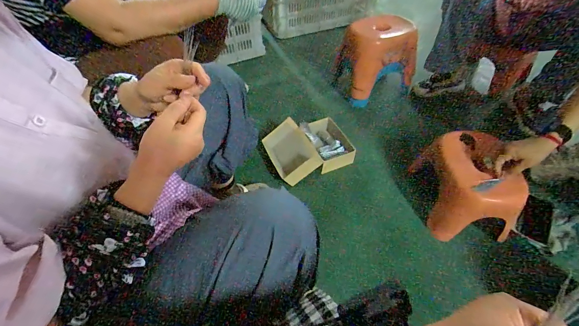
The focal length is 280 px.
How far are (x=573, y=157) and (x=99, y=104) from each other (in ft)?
4.181

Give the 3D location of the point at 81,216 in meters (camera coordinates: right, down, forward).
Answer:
(-0.233, 0.059, 0.318)

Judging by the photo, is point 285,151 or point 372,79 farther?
point 372,79

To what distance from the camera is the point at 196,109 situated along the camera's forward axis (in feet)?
1.253

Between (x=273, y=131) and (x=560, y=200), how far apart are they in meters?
0.933

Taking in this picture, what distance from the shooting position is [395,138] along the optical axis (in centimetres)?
100.7

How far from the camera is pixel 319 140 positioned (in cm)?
108.3

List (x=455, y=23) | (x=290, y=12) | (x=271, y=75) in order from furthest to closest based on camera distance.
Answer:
1. (x=290, y=12)
2. (x=271, y=75)
3. (x=455, y=23)

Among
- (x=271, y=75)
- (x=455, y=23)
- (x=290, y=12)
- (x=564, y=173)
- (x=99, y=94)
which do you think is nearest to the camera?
(x=99, y=94)

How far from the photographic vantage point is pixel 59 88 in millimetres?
387

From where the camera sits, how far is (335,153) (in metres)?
1.028

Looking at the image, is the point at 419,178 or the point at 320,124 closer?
the point at 419,178

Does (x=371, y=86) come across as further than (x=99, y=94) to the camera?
Yes

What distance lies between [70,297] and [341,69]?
1162mm

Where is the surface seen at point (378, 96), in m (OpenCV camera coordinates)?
(0.383, -0.286, 1.225)

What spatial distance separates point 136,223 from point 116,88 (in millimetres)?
236

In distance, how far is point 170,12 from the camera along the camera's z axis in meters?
0.652

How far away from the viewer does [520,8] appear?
1.046m

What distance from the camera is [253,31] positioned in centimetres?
139.2

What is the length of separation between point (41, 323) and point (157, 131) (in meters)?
0.222

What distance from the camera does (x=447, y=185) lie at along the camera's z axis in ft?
2.693

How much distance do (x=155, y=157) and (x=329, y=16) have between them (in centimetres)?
159.8

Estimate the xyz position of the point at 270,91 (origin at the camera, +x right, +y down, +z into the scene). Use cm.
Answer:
(-8.4, -32.2, 127.9)
